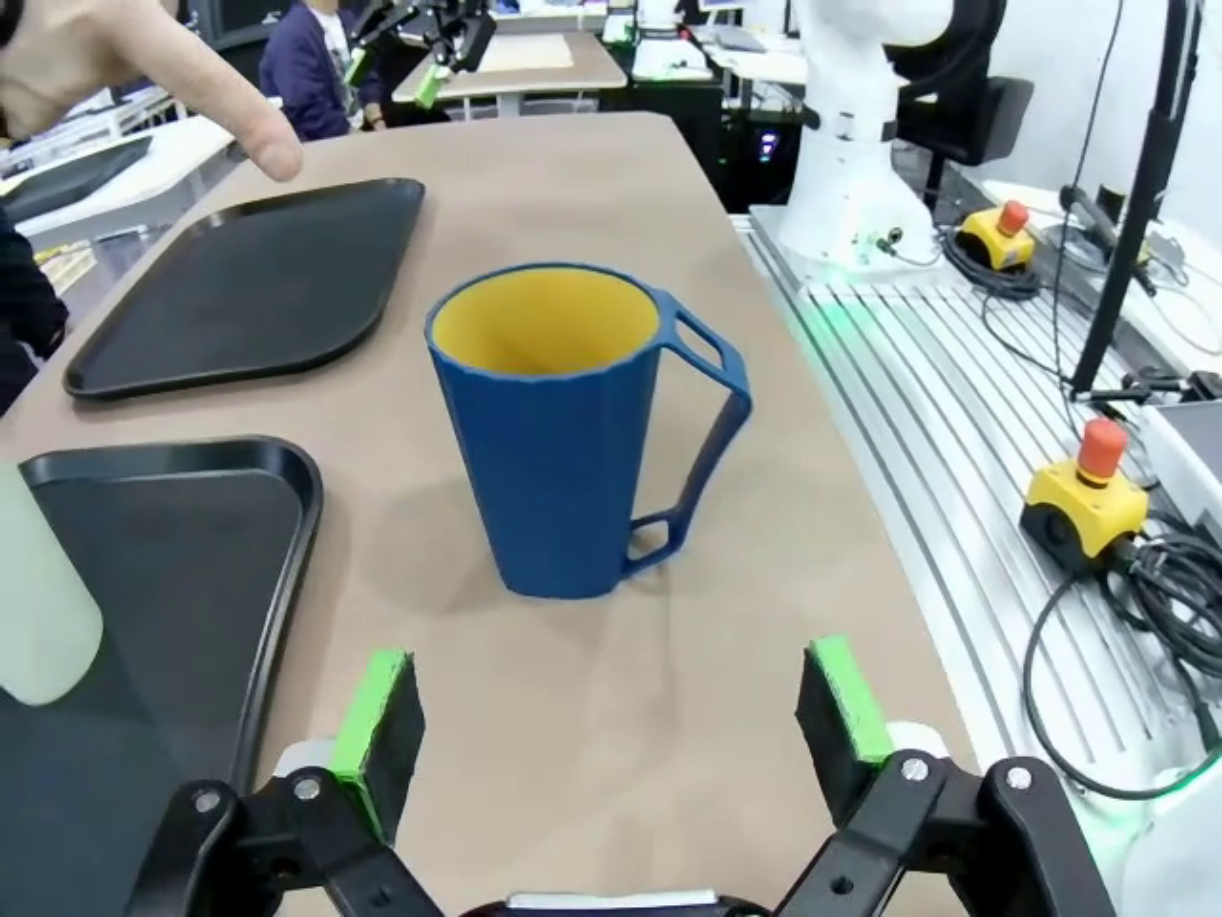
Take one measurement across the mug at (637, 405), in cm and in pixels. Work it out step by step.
Real size ≈ 10.1 cm
Edges: (464, 460), (745, 371)
Size in pixels = √((745 − 464)² + (460 − 371)²) = 295 px
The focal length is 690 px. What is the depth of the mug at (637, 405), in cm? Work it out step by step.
Depth = focal length × real size ÷ size in pixels = 690 × 10.1 ÷ 295 = 23.6 cm
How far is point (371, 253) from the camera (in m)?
0.527
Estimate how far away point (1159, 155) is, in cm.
38.2
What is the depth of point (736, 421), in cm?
23.9
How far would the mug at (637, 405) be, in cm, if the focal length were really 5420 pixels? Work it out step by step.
Depth = focal length × real size ÷ size in pixels = 5420 × 10.1 ÷ 295 = 185.6 cm
